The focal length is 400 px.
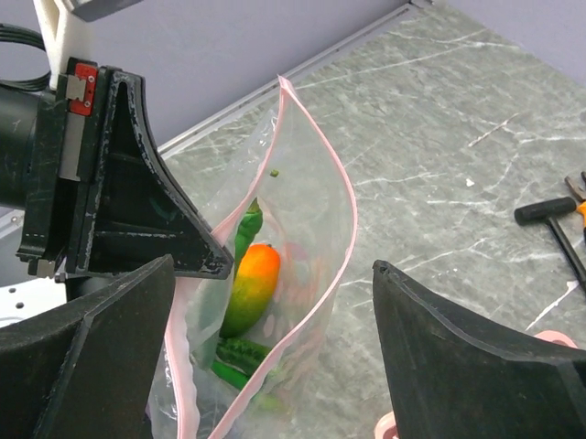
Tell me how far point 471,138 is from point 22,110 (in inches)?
22.89

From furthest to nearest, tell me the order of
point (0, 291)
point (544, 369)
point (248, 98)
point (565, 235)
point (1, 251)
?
point (248, 98)
point (1, 251)
point (565, 235)
point (0, 291)
point (544, 369)

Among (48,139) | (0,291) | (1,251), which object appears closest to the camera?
(48,139)

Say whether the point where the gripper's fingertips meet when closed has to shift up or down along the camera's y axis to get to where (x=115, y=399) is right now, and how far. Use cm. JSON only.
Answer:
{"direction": "down", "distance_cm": 2.8}

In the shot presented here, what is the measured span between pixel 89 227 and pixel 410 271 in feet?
1.349

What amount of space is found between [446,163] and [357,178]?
5.17 inches

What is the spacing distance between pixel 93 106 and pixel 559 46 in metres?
0.721

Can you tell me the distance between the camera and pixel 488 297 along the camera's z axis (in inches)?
19.08

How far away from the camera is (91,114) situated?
0.168m

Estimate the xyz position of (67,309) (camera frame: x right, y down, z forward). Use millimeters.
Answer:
(-55, 22, 95)

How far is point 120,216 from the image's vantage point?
0.663 ft

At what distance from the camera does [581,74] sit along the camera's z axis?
624mm

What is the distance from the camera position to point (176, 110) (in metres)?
0.655

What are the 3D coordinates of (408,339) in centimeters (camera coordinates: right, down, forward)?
(3.0, 3.1, 10.4)

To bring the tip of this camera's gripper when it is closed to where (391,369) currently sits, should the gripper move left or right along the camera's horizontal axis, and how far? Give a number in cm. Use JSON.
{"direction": "right", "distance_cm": 3.8}

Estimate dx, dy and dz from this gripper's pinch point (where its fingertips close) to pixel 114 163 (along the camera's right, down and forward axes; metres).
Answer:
(-0.077, -0.045, 0.040)

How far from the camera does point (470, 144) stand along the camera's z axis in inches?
23.35

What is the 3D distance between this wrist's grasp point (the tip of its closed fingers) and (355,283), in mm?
375

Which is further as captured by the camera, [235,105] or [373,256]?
[235,105]

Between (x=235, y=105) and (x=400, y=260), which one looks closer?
(x=400, y=260)

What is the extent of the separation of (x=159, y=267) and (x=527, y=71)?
722 millimetres

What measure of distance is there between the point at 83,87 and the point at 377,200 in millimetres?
451

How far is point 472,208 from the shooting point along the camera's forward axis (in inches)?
21.39

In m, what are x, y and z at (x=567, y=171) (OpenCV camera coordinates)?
(0.384, -0.067, 0.557)

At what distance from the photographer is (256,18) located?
24.66 inches

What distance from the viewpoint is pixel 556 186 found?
548 millimetres
